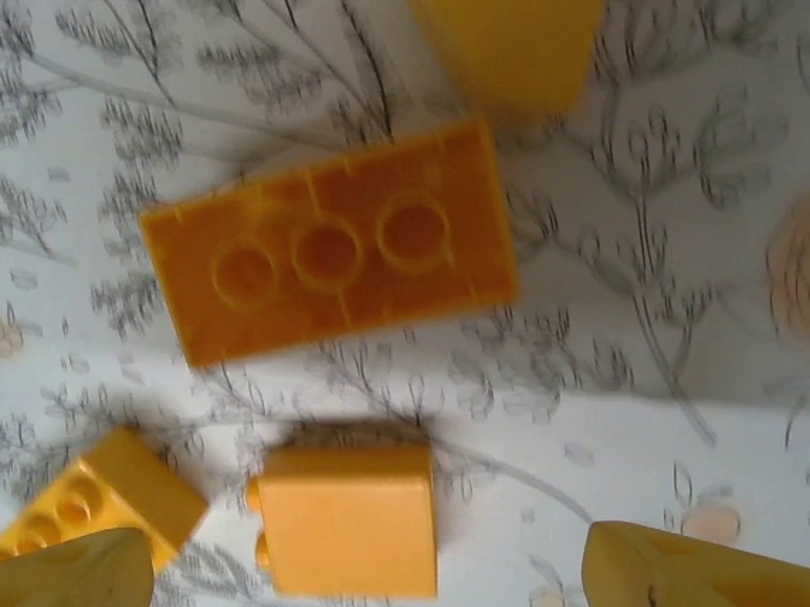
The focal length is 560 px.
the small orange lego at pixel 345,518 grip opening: 3.9 centimeters
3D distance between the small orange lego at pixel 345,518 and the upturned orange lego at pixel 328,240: 6.1 centimeters
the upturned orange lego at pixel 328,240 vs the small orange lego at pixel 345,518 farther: the small orange lego
